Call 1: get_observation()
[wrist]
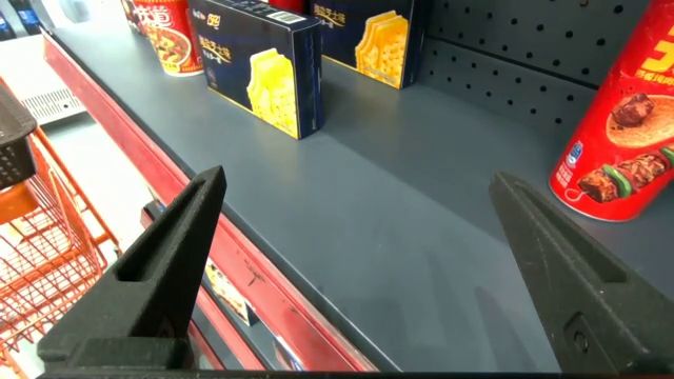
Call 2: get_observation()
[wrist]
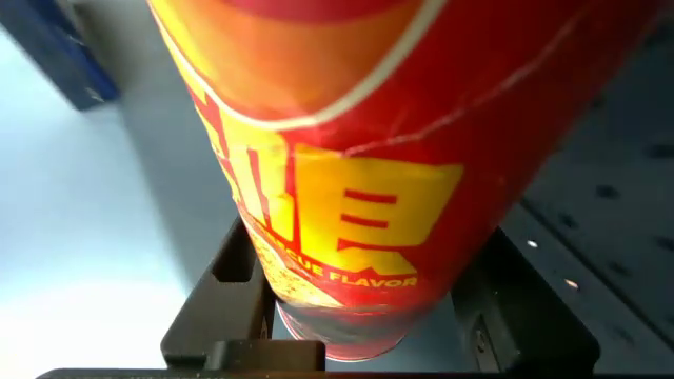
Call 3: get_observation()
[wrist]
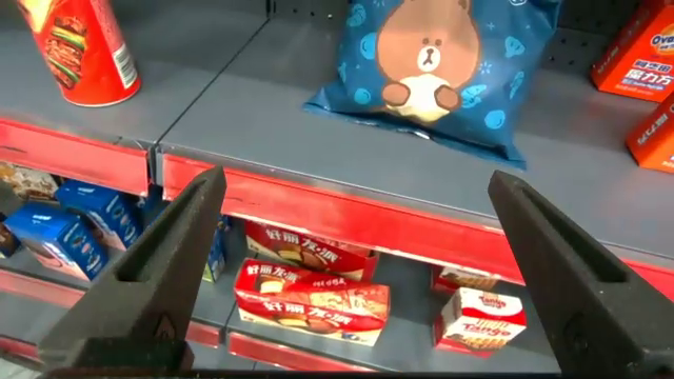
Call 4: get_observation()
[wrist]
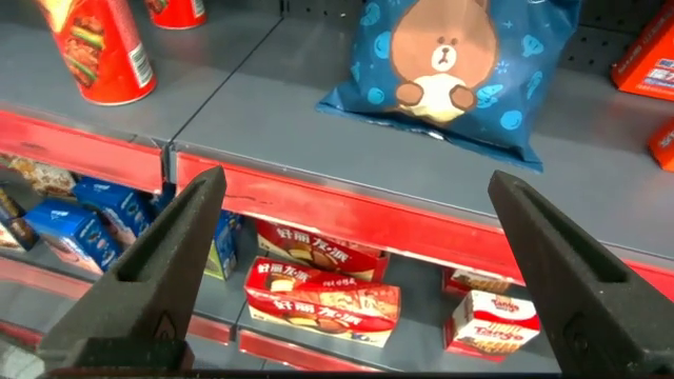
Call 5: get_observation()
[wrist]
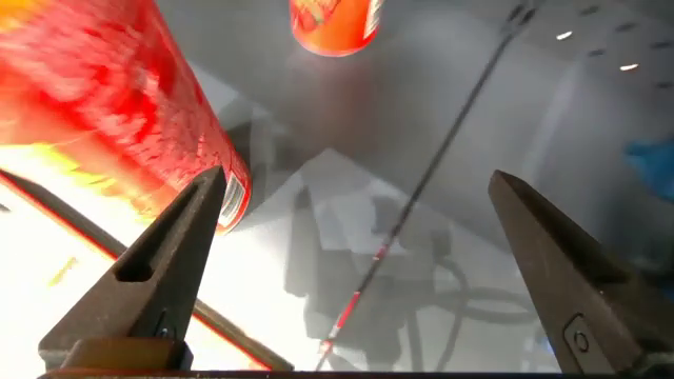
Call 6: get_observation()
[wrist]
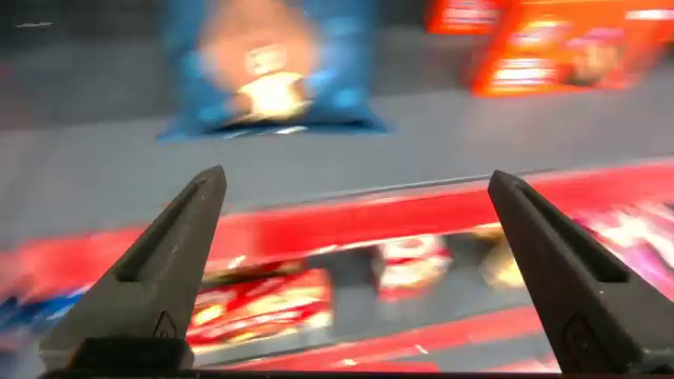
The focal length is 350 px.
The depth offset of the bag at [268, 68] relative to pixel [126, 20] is -130 mm.
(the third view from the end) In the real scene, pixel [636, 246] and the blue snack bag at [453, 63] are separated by 179 mm, point to point.
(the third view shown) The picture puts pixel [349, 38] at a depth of 263 mm.
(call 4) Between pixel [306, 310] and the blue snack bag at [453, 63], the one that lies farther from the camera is pixel [306, 310].
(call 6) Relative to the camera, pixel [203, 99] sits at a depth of 249 mm.
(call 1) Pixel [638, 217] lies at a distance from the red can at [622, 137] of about 81 mm.
